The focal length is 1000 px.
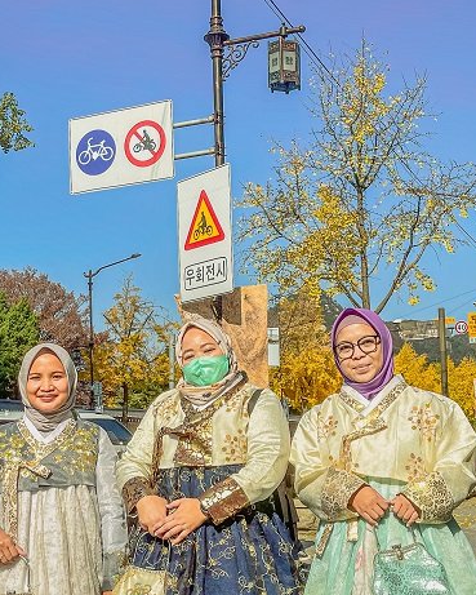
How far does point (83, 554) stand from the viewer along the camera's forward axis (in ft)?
12.1

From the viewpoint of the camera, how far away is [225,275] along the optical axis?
7880mm

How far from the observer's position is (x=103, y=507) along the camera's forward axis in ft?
12.4

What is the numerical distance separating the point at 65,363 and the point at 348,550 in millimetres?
1319

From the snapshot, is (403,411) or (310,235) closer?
(403,411)

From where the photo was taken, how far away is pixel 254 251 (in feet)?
51.5

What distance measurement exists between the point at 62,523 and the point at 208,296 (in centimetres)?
450

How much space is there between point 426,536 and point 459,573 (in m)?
0.17

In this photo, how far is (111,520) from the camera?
3.77 meters

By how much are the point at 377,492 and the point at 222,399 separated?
68 centimetres

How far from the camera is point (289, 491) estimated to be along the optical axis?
3803 mm

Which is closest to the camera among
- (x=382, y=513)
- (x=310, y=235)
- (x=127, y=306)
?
(x=382, y=513)

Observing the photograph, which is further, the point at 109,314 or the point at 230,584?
the point at 109,314

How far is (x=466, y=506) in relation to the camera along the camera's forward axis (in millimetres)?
19041

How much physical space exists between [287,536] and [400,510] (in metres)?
0.48

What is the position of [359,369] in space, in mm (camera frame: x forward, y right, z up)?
(3704, 450, -269)

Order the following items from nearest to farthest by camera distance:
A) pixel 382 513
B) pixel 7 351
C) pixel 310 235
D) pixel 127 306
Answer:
1. pixel 382 513
2. pixel 310 235
3. pixel 127 306
4. pixel 7 351

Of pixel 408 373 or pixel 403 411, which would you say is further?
pixel 408 373

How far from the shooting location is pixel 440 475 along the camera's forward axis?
3.43 meters

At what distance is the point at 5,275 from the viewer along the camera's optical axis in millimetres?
68415

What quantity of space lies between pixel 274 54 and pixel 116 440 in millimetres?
5943

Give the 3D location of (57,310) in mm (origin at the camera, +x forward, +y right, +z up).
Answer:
(69015, -12456, -908)

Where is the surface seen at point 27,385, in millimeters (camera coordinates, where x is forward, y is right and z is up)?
(3877, -820, -342)
